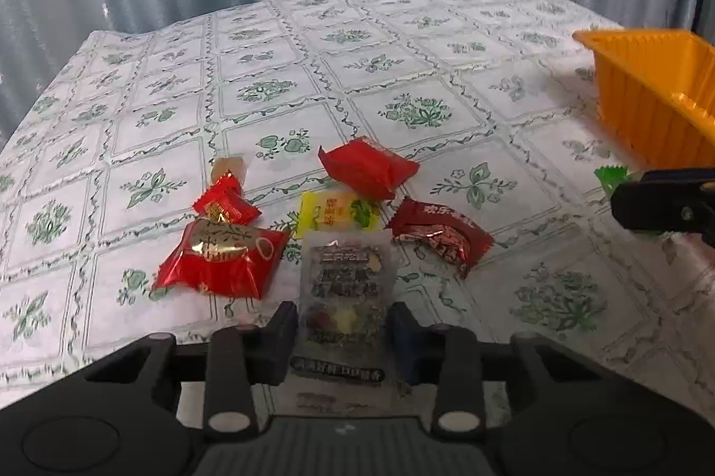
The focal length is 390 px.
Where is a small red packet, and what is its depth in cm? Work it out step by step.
Position in the image: (364, 166)
Edges: (353, 189), (376, 144)
Apparent span = sqrt((376 - 353)^2 + (189 - 144)^2) = 51 px
Actual span: about 2.9 cm
Depth = focal length * actual span / apparent span = 390 * 2.9 / 51 = 22.2 cm
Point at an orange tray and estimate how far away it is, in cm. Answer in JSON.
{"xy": [665, 111], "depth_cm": 18.4}
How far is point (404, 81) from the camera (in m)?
0.322
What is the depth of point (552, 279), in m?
0.180
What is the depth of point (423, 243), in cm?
20.6
